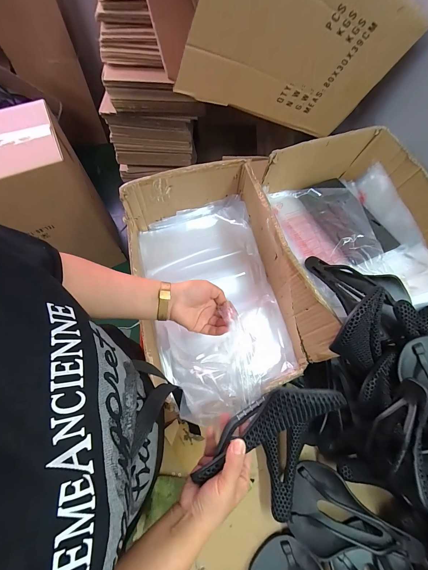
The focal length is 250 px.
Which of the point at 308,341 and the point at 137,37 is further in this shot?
the point at 137,37

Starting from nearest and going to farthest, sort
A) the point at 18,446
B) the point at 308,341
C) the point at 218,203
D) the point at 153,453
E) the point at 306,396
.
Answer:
the point at 18,446 → the point at 306,396 → the point at 153,453 → the point at 308,341 → the point at 218,203

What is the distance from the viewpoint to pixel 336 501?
0.445m

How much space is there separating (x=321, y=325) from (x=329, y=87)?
59.4 centimetres

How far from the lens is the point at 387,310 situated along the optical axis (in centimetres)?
48.4

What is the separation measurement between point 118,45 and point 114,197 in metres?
0.778

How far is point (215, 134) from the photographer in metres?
0.992

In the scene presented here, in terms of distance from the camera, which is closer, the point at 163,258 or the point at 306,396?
the point at 306,396

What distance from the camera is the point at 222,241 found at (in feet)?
2.008

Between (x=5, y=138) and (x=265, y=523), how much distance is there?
4.038 ft

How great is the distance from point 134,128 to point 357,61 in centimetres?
63.2

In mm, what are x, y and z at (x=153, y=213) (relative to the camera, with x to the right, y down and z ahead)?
(-142, -167, 578)

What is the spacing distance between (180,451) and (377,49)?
980 millimetres

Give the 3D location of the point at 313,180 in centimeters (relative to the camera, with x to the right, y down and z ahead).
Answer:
(26.5, -27.8, 66.4)

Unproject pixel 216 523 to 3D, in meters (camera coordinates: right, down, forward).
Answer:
(0.003, 0.293, 0.294)

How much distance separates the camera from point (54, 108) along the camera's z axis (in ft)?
3.903

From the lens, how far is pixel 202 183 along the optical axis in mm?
539

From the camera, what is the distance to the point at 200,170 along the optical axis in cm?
50.3

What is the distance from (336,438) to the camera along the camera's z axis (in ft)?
1.620

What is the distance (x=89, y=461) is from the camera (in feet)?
0.601

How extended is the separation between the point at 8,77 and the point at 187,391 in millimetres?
1527

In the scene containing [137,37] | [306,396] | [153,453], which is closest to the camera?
[306,396]

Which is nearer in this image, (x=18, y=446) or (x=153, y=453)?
(x=18, y=446)
